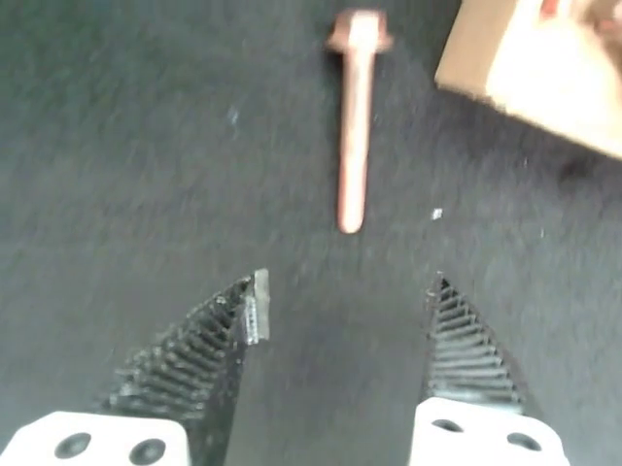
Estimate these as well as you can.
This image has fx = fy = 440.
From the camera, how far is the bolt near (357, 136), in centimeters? It's roughly 14.5 cm from the lens.
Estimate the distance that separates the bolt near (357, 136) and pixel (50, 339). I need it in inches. They're about 5.8 in apart.
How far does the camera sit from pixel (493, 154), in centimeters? That's 15.7 cm.
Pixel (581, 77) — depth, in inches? The depth is 5.7 in.
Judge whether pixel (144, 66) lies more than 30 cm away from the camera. no
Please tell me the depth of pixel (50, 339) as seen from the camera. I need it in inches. Close to 7.0 in.
